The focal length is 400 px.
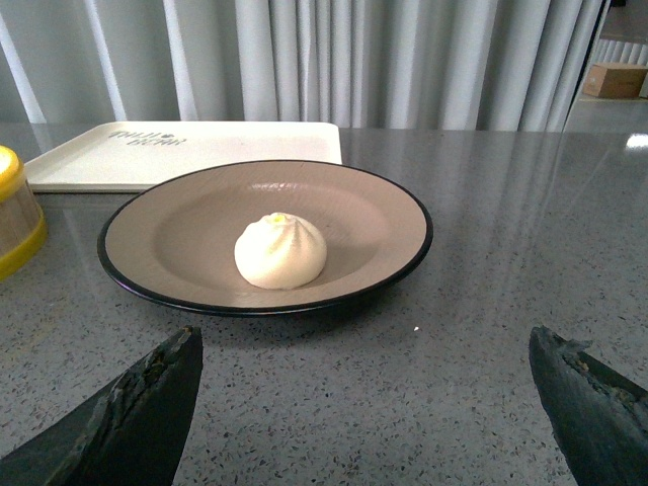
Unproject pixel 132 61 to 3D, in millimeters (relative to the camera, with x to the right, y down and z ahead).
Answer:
(-317, -308, 658)

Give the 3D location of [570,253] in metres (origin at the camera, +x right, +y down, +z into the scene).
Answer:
(0.208, 0.005, 0.338)

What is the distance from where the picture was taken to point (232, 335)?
24.9cm

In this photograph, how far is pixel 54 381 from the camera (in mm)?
219

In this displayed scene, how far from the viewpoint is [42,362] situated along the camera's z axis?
0.230 m

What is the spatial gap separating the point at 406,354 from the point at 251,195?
0.646 feet

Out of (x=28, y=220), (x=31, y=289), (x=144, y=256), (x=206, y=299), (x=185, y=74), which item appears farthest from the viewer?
(x=185, y=74)

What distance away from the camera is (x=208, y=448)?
18.5cm

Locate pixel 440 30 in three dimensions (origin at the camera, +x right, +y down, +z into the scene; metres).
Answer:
(0.185, -0.345, 0.635)

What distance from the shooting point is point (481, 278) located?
1.000ft

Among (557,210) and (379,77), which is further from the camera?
(379,77)

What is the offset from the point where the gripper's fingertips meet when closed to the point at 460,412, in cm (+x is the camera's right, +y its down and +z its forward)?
(6.1, 6.1, 10.2)

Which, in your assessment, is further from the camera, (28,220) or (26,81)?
(26,81)

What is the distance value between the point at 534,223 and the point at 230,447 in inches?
13.30

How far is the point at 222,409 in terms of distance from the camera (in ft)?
0.665

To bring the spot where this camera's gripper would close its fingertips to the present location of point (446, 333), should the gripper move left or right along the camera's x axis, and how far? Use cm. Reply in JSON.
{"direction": "right", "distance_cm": 6.8}

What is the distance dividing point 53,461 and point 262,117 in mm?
679

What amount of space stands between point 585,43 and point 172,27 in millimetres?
628

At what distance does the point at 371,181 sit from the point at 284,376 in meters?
0.188

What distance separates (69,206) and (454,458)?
421 mm

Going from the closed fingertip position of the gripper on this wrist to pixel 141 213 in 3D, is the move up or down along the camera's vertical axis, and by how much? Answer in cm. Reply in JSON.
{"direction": "up", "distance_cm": 4.8}

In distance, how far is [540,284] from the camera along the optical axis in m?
0.299

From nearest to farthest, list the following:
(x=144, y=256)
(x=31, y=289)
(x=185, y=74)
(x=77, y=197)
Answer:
(x=144, y=256)
(x=31, y=289)
(x=77, y=197)
(x=185, y=74)

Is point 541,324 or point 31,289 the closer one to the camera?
point 541,324

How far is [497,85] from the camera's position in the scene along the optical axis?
667mm

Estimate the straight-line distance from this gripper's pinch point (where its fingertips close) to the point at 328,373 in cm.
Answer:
13.2

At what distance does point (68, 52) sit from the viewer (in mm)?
681
